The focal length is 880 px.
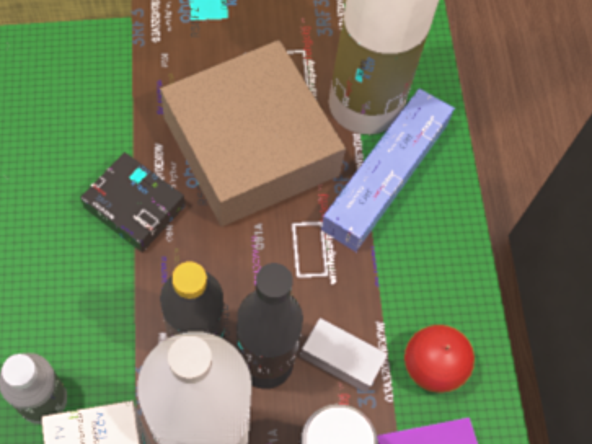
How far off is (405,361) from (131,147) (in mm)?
399

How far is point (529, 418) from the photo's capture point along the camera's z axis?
1.713 m

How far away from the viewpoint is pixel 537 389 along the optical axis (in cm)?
173.9

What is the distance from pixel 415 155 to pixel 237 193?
206 millimetres

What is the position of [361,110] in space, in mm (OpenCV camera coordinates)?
(72, -124, 1006)

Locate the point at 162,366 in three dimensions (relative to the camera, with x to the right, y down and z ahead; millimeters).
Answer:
(-97, 105, 633)

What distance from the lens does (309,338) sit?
0.907m

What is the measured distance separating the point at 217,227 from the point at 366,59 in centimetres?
24.1

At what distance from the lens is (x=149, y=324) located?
3.054 feet

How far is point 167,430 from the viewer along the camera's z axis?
648 mm

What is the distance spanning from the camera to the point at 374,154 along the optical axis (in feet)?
3.262

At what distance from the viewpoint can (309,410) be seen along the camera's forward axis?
90.3cm

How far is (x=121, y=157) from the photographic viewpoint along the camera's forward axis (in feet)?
3.226
